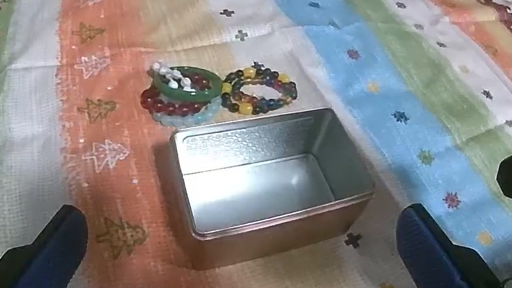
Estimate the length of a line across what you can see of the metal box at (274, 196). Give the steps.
Real span ≈ 11.0 cm
Endpoints: (259, 117), (285, 250)
Span in the image = √((285 - 259)² + (250 - 117)²) = 136 px
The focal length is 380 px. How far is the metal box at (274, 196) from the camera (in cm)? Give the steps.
Distance from the camera = focal length × real span / span in the image = 380 × 11.0 / 136 = 30.7 cm
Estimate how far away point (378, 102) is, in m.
0.436
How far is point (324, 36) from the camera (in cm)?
50.8
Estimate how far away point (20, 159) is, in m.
0.311
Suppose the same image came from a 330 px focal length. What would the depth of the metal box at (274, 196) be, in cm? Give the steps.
Distance from the camera = focal length × real span / span in the image = 330 × 11.0 / 136 = 26.7 cm
